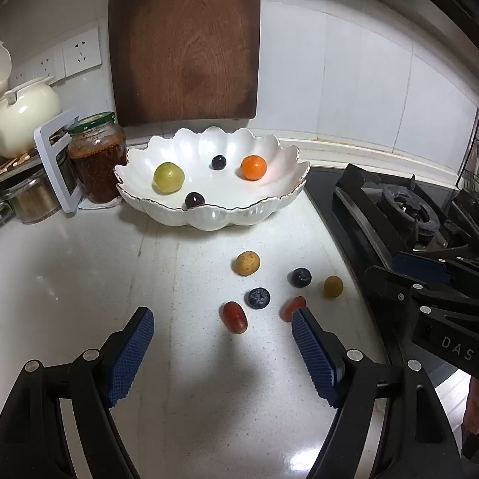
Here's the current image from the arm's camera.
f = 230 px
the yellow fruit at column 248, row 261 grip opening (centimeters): 2.7
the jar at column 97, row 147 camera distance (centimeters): 27.8
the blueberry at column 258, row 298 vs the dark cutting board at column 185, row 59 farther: dark cutting board
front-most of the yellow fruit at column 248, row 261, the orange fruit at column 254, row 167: yellow fruit
